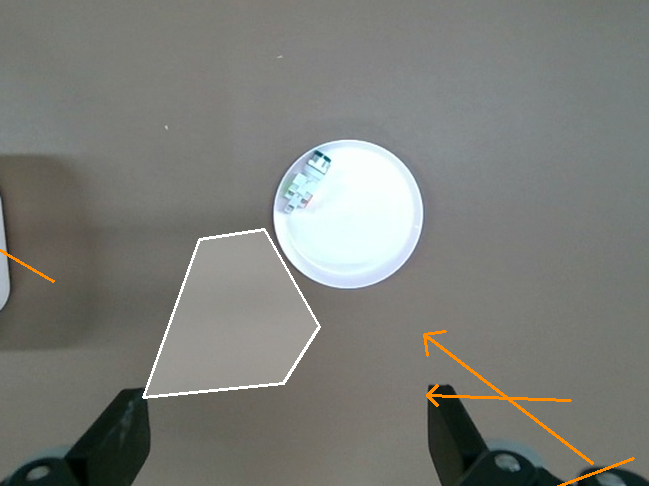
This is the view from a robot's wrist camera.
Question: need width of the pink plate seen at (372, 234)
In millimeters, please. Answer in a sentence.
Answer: The real-world width of the pink plate seen at (372, 234) is close to 185 mm.

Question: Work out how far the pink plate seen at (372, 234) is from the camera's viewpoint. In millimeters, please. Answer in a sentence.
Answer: The pink plate seen at (372, 234) lies at roughly 603 mm from the camera.

